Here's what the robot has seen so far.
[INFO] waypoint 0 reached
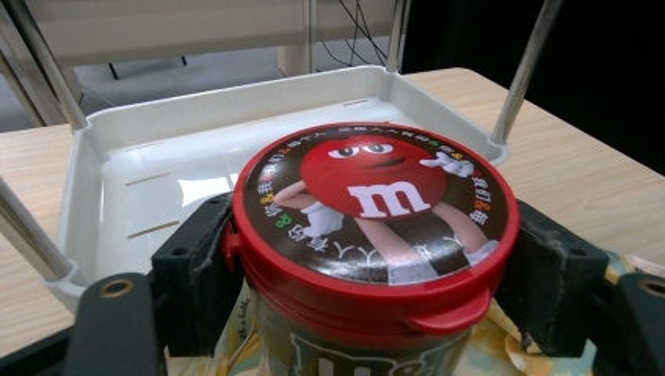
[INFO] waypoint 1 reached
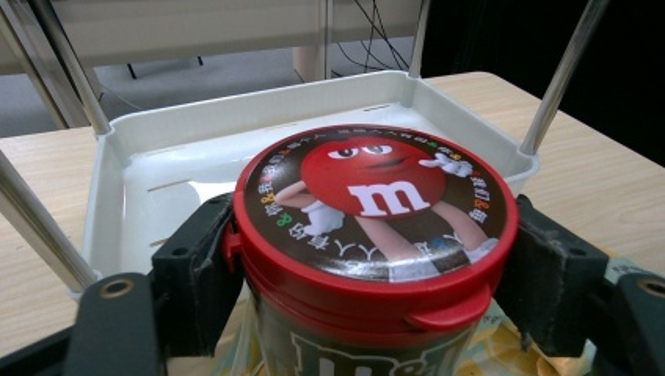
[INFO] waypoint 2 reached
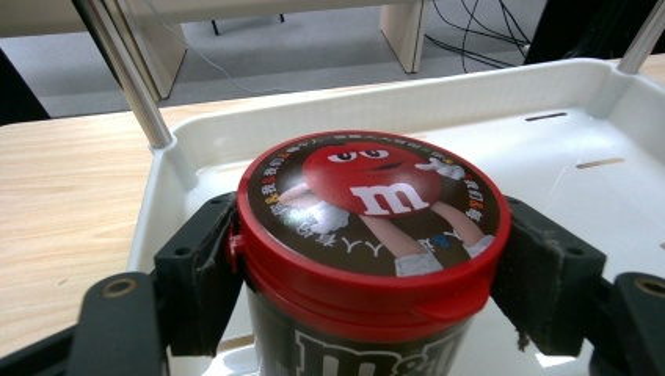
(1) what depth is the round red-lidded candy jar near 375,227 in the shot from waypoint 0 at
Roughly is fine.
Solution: 69 mm.
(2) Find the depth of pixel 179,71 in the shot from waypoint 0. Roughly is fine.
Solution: 2065 mm.
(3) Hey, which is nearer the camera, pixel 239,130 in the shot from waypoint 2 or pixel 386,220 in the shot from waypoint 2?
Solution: Pixel 386,220 in the shot from waypoint 2.
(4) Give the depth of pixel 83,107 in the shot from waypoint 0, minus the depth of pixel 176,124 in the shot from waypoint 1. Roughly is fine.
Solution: 1358 mm.
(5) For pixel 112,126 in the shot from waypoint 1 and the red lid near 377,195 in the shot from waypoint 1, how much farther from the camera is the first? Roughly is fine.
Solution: 209 mm.
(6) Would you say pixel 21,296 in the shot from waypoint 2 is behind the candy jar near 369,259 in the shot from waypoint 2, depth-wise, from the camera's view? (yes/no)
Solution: Yes.
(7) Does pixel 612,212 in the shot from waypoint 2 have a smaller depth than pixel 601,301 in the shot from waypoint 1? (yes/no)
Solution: No.
